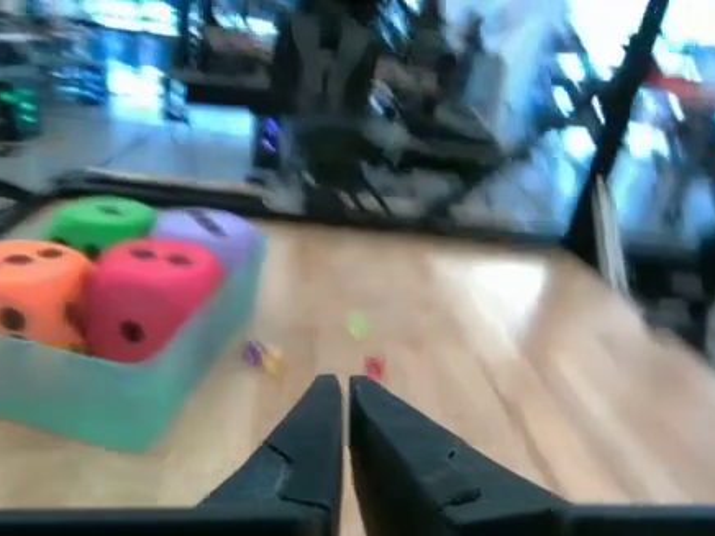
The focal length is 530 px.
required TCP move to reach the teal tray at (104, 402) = left by 4.6 inches, down by 4.0 inches, forward by 6.5 inches
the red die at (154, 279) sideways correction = left by 3.9 inches
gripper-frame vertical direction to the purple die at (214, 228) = down
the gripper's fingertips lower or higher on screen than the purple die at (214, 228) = lower
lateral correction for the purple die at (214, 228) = left
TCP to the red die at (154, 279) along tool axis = 8.9 inches
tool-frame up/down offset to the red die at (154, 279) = down by 1.9 inches
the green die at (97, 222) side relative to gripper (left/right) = left
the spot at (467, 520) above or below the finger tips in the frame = below
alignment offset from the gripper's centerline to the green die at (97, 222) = left by 6.6 inches, down by 1.2 inches
